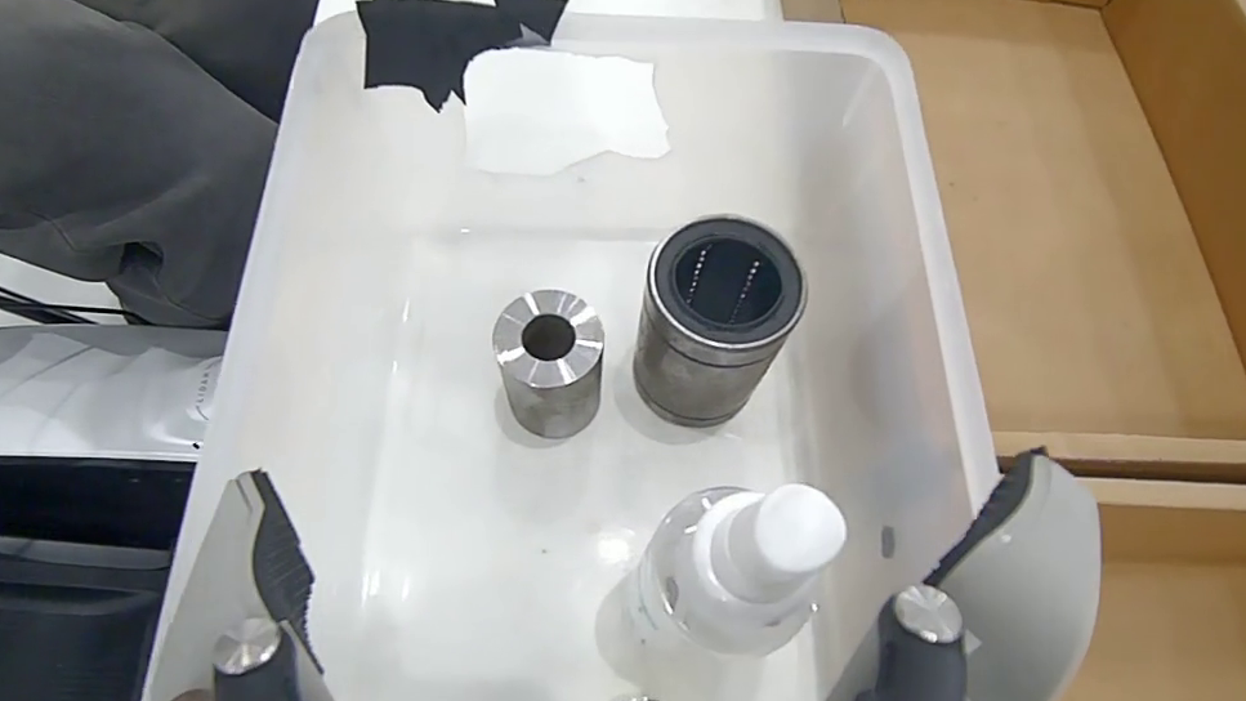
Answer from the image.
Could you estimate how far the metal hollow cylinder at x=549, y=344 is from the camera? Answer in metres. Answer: 0.219 meters
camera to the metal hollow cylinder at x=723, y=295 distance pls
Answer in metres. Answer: 0.219 meters
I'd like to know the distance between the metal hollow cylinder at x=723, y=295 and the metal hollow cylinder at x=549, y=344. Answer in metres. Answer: 0.064 meters
